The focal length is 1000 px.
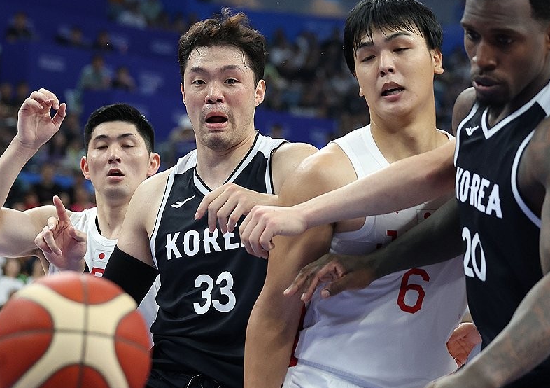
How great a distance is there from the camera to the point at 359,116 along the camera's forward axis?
73.6 feet

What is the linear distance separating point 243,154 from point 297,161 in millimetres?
308

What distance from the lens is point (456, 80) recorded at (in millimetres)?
25145

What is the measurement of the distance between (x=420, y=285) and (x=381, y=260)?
0.79 ft

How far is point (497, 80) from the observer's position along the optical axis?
2.72m

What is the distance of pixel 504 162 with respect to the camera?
2.74 meters

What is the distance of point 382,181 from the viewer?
10.7ft

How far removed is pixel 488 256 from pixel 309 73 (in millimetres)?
21006

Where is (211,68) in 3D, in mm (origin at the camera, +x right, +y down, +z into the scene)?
(-273, -537, 4329)

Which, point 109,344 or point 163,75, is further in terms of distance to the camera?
point 163,75

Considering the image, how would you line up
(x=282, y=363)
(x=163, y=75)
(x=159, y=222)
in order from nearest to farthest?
1. (x=282, y=363)
2. (x=159, y=222)
3. (x=163, y=75)

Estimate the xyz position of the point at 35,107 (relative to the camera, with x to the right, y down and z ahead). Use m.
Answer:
(-1.15, -0.41, 4.80)

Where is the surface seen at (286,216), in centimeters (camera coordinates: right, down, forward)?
(4, 7, 314)

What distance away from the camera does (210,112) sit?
4.27 meters

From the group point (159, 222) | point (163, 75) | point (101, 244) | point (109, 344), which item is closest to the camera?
point (109, 344)

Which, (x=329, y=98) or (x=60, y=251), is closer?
(x=60, y=251)

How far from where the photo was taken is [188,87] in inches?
172

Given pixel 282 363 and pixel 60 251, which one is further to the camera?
pixel 60 251

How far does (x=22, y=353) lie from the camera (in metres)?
2.88

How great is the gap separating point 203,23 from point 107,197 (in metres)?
1.39

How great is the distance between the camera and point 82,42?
65.0ft

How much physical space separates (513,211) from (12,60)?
16.5 meters

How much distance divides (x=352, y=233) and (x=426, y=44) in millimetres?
811
